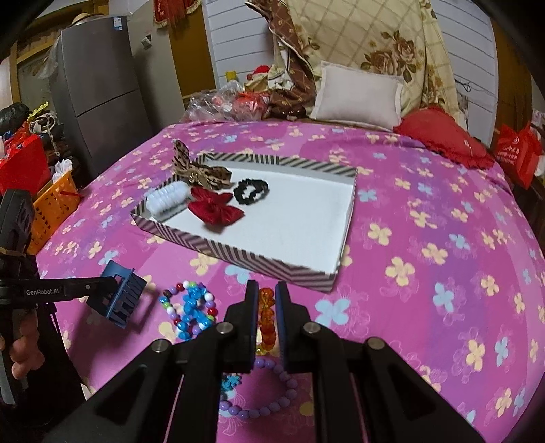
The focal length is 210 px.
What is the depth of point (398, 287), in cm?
19.3
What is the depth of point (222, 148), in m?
0.551
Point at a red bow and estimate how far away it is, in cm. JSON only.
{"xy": [211, 208], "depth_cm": 29.6}
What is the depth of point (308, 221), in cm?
28.7
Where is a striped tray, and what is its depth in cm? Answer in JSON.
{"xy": [301, 276], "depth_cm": 20.1}
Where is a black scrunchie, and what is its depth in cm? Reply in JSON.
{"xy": [260, 185], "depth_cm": 32.7}
